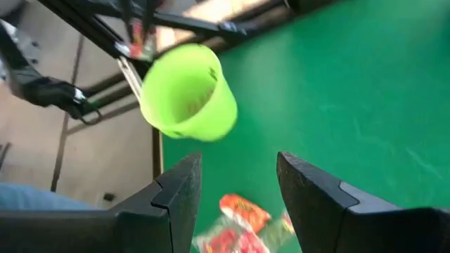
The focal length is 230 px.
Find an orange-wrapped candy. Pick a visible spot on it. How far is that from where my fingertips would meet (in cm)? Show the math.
Where the fingertips would meet: pixel (246, 164), depth ≈ 10.9 cm
Orange-wrapped candy: pixel (247, 214), depth ≈ 33.5 cm
Forward = object depth − fingertip depth = 33.5 − 10.9 = 22.6 cm
Right of the fingertips ≈ 2.5 cm
Down from the fingertips ≈ 11.3 cm
Distance = √(forward² + right² + down²) = √(22.6² + 2.5² + 11.3²) = 25.4 cm
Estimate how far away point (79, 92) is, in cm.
60.0
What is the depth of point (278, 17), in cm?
44.9
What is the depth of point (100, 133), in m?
1.85
